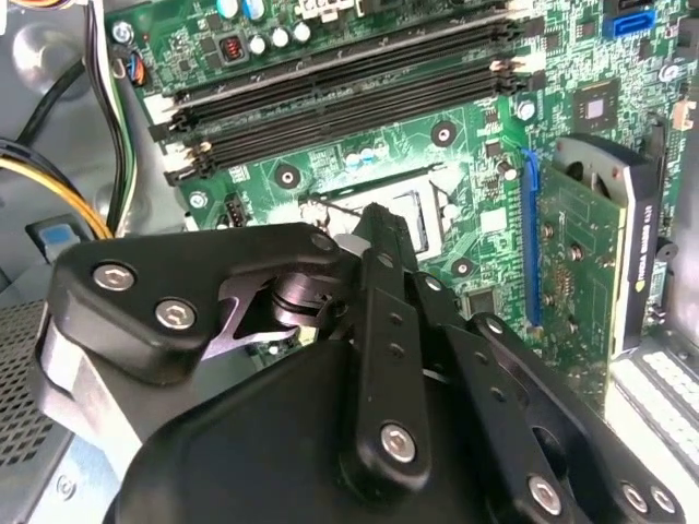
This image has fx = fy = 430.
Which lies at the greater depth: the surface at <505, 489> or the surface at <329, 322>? surface at <329, 322>
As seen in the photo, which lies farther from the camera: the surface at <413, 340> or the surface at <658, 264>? surface at <658, 264>
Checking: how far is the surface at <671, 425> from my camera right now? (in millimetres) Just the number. 224
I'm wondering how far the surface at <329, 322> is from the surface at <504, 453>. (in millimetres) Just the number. 57
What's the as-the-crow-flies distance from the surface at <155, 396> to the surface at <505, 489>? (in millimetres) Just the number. 56
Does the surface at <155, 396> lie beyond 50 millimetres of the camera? Yes
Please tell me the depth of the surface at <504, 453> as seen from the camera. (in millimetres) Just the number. 70
